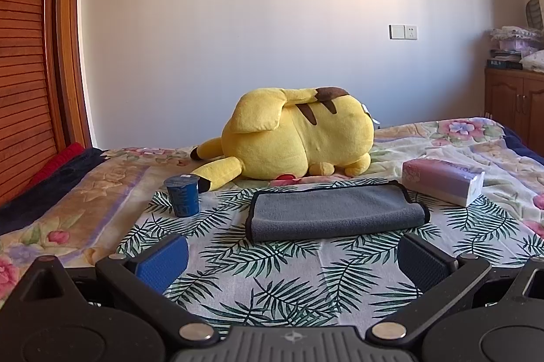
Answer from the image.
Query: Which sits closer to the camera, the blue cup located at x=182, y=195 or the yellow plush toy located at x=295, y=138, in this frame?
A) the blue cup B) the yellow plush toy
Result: A) the blue cup
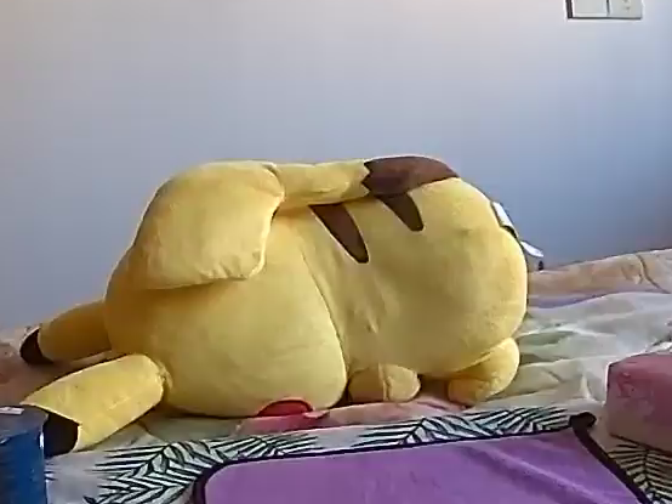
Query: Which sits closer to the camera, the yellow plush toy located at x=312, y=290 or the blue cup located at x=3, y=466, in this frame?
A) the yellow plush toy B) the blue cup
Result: B) the blue cup
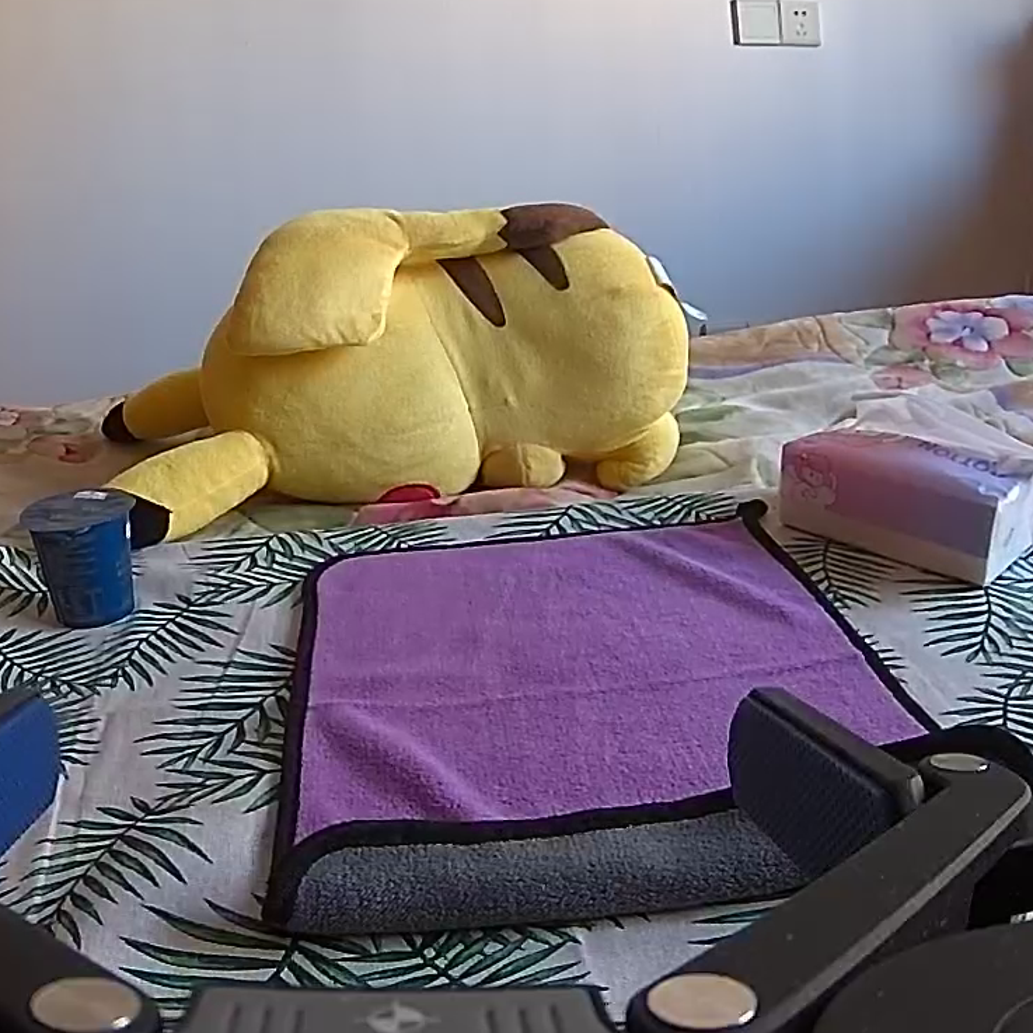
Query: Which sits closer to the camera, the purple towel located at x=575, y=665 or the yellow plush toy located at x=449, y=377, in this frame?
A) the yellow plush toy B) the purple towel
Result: B) the purple towel
